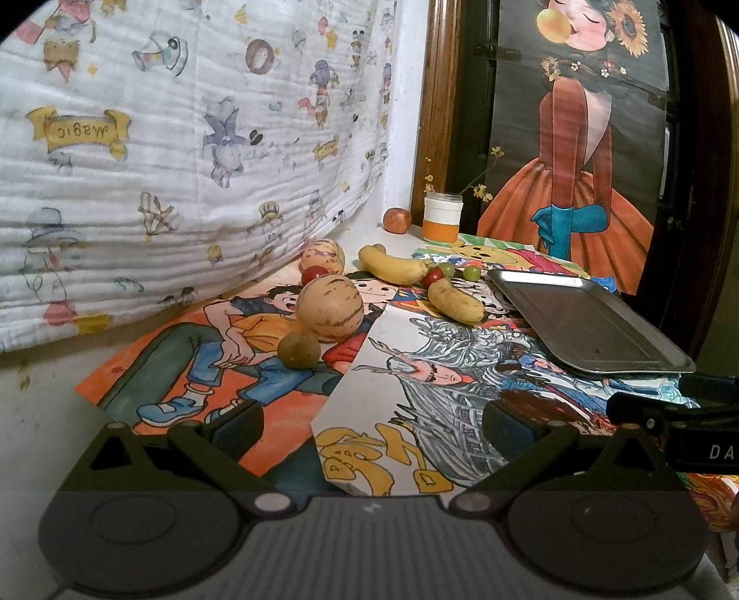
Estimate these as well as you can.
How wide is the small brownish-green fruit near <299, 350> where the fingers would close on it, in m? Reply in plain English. The estimated width of the small brownish-green fruit near <299, 350> is 0.028 m.
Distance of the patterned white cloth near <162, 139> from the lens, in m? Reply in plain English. Measured from the camera, the patterned white cloth near <162, 139> is 0.168 m away.
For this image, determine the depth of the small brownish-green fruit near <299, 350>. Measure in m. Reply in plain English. The camera sees the small brownish-green fruit near <299, 350> at a depth of 0.219 m.
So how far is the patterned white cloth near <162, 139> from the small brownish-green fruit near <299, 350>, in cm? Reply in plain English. In the real scene, the patterned white cloth near <162, 139> and the small brownish-green fruit near <299, 350> are separated by 17.1 cm, point to point.
